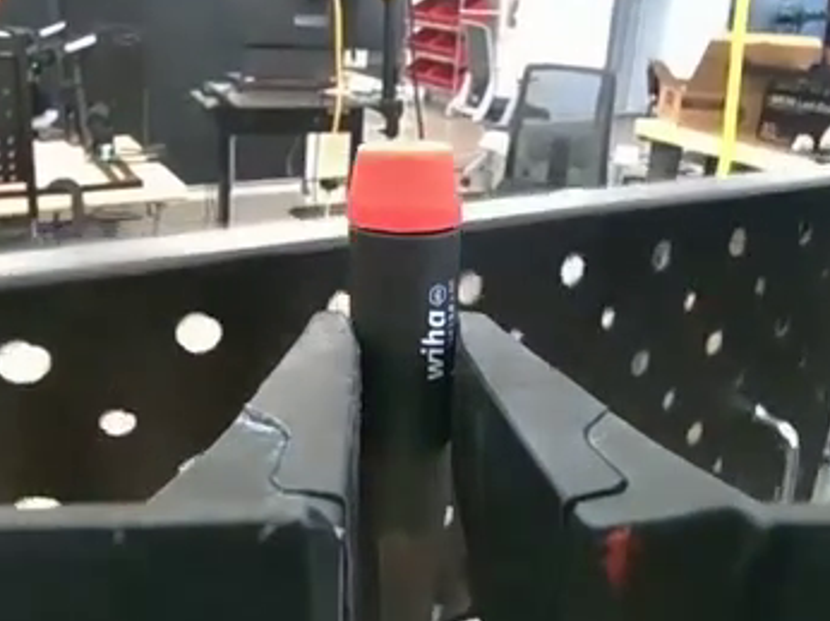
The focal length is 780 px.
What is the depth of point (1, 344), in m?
0.105
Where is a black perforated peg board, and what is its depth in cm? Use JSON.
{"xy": [20, 380], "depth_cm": 10.7}
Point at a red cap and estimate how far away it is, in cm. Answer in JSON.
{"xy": [404, 200], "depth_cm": 9.4}
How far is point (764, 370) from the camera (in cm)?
19.6
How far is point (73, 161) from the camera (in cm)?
240.3
